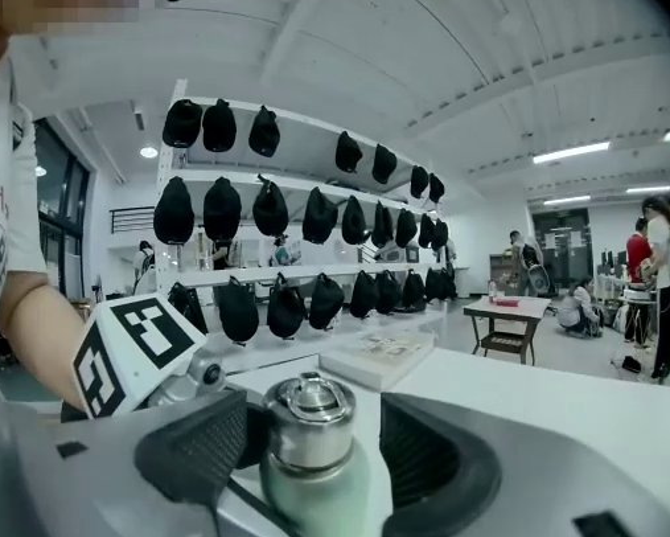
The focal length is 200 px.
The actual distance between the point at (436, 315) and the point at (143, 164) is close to 7498 millimetres.
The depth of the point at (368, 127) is 2296 millimetres.
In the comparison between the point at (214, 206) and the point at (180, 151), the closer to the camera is the point at (214, 206).
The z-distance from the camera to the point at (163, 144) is 573 millimetres.
